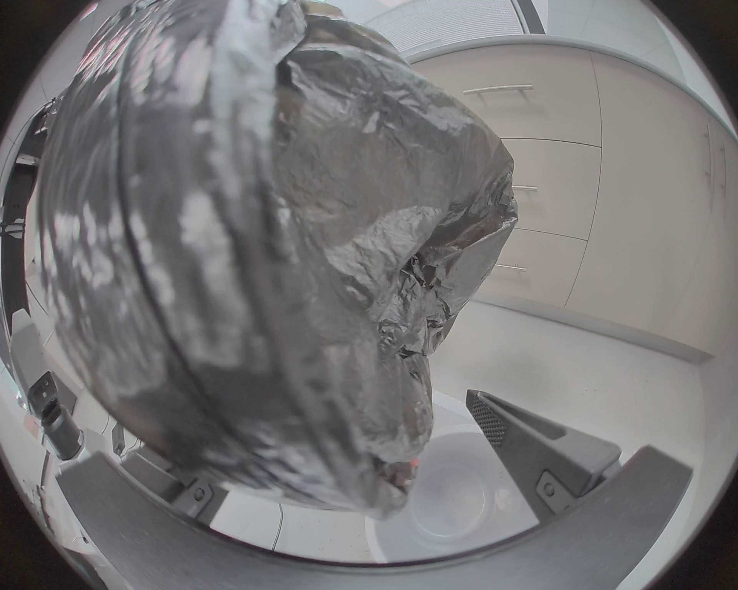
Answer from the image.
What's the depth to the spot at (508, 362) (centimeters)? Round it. Estimated at 51 cm.
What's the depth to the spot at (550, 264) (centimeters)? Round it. Estimated at 43 cm.
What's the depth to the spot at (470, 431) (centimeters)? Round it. Estimated at 22 cm.
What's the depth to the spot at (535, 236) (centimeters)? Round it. Estimated at 42 cm.
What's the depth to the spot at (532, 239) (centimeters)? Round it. Estimated at 43 cm.
